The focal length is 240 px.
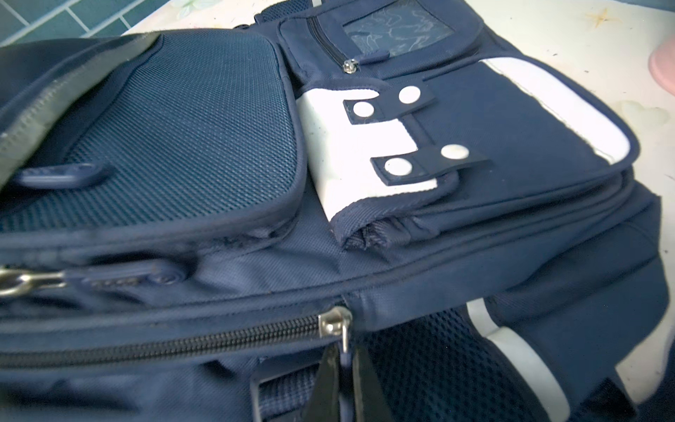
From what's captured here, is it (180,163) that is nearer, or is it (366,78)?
(180,163)

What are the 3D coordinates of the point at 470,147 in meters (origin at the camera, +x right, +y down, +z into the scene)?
(0.070, -0.038, 0.130)

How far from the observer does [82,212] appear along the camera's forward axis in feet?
0.25

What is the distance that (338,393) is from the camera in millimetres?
72

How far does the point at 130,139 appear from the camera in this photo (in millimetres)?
106

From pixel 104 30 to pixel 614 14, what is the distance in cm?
79.8

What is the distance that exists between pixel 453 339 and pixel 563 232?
0.08 metres

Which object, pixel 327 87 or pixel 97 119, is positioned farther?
pixel 327 87

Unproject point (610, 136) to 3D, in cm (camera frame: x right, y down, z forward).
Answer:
(15.8, -4.7, 14.0)

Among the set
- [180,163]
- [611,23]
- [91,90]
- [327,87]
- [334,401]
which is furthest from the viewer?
[611,23]

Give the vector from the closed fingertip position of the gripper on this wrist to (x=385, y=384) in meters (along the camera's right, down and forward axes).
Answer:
(0.019, 0.014, 0.005)

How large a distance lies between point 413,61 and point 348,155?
119 millimetres

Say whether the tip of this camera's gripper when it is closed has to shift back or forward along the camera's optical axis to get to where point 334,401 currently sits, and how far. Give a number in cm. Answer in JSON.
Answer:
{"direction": "back", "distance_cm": 2.7}

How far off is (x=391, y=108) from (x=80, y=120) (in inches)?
6.29

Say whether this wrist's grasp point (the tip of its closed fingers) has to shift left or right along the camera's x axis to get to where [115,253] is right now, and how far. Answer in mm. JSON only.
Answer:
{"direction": "left", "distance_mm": 73}

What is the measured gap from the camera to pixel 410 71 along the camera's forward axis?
0.611ft

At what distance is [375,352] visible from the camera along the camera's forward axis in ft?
0.34

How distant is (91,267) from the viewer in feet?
0.25

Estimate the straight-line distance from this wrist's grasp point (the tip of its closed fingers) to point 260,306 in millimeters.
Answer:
37

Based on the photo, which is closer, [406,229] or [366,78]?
[406,229]

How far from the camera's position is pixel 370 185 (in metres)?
0.11

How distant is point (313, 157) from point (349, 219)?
0.142 feet

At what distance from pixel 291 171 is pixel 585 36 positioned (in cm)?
36.0

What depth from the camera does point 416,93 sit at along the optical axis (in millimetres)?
163

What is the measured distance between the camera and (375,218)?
0.10 m

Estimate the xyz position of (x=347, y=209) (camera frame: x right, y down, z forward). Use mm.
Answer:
(2, -5, 107)

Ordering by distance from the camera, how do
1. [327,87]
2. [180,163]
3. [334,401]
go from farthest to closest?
[327,87], [180,163], [334,401]
